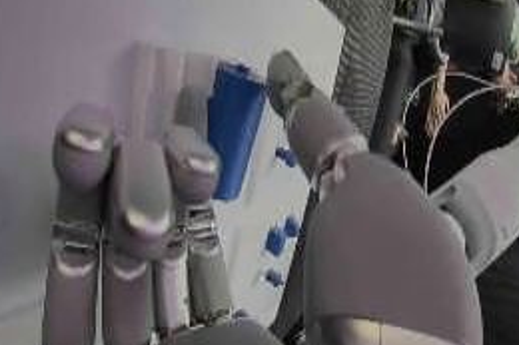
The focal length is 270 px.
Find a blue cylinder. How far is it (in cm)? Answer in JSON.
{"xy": [236, 106], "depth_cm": 13.9}
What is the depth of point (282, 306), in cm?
43.9
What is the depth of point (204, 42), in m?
0.151
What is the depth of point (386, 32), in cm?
50.5
